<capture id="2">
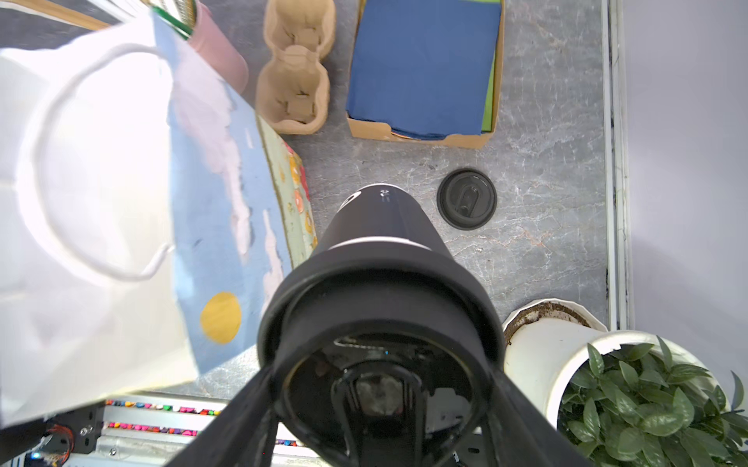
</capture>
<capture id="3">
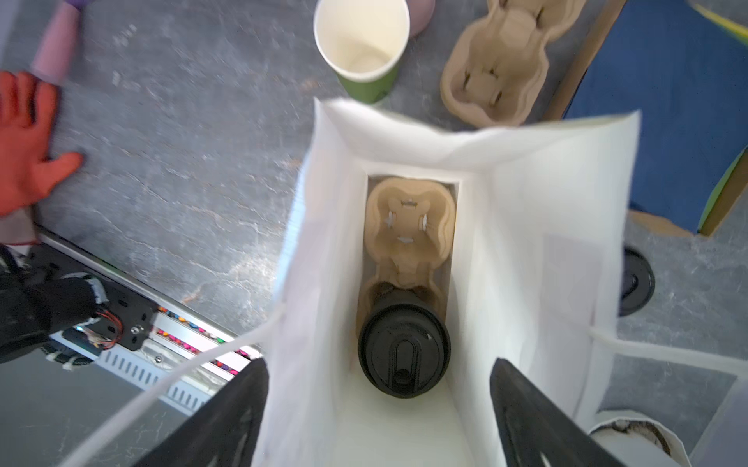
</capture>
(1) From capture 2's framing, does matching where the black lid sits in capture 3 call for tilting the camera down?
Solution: No
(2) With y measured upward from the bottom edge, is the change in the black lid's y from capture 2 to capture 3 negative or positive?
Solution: Negative
